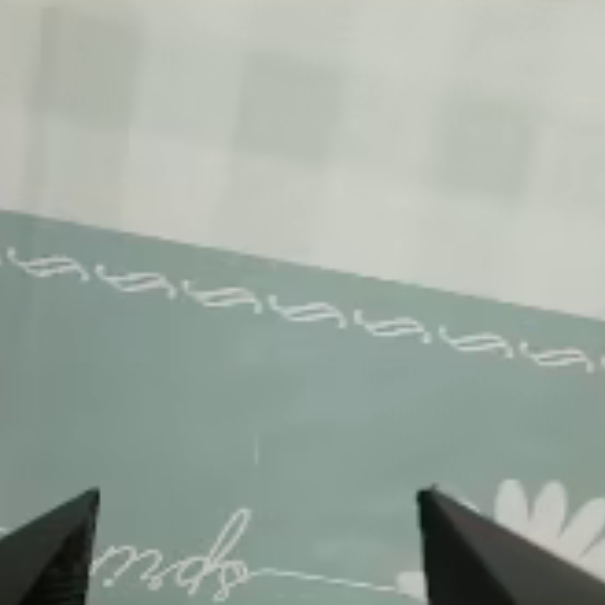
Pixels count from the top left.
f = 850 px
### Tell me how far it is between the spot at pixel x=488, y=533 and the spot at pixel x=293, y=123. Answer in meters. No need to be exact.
About 0.22 m apart.

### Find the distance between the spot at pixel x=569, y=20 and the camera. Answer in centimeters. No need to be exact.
I'd say 35 cm.

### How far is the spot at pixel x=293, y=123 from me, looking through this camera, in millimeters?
344 mm, roughly.

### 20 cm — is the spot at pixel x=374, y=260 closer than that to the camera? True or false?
false

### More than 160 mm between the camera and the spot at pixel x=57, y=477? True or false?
true

